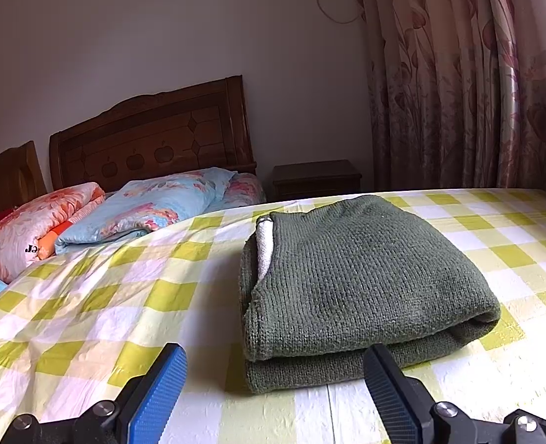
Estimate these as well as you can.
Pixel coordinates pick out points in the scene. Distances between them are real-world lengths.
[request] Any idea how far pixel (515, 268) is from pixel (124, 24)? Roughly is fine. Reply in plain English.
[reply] Around 2.3 m, point to point.
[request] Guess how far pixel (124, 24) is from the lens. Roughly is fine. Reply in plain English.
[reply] That's 1.5 m.
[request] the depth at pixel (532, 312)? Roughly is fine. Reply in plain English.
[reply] Looks like 0.2 m.
